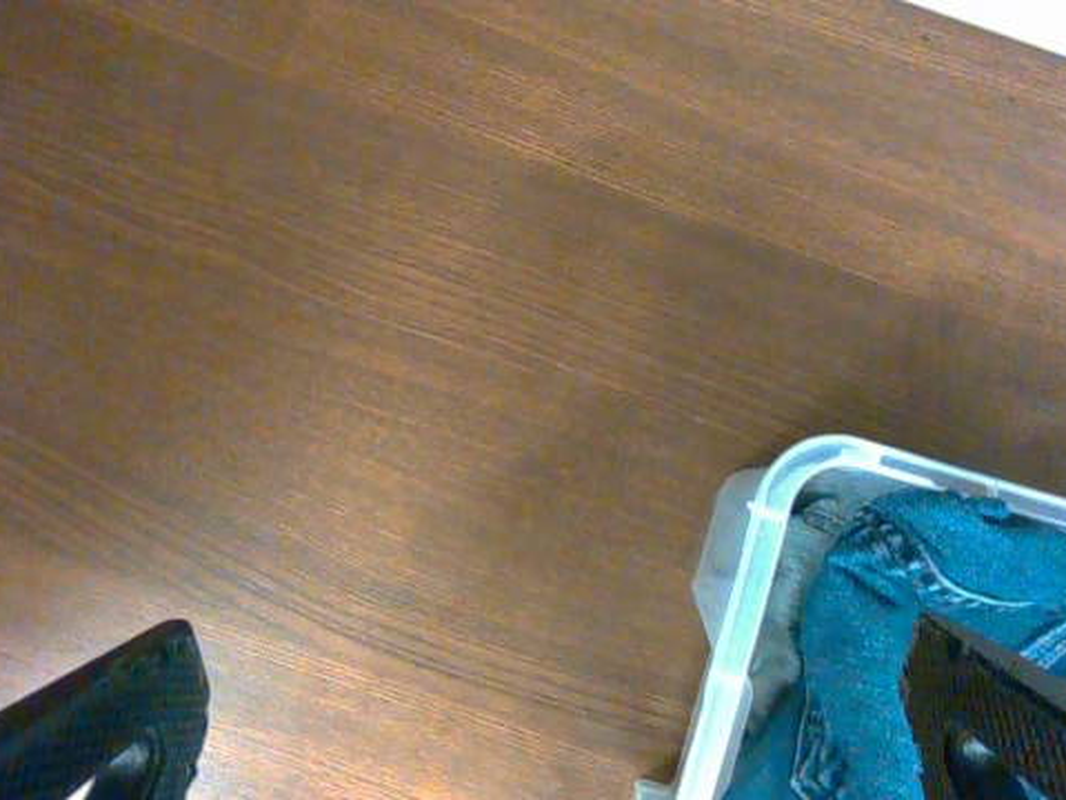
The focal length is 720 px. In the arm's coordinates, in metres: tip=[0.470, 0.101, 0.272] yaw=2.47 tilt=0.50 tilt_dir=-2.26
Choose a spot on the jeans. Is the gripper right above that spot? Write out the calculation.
Jeans: at (940, 554)
Going straight down, the gripper lands at: (551, 491)
Offset right in the picture ≈ 0.131 m
Offset up in the picture ≈ -0.009 m
Picture right, in the arm's axes = (cos(yaw), sin(yaw)) = (cos(2.47), sin(2.47)) = (-0.783, 0.622)
Picture up, in the arm's axes = (-sin(yaw), cos(yaw)) = (-0.622, -0.783)
Move = offset right × picture right + offset up × picture up = 0.131 × (-0.783, 0.622) + (-0.009) × (-0.622, -0.783) = (-0.097, 0.089) m
Goal = tip + move = (0.470, 0.101) + (-0.097, 0.089) = (0.373, 0.190) m
Length of the move = √((-0.097)² + 0.089²) = 0.132 m
Lined up (within 0.02 m)? 0.132 ≥ 0.02, so no
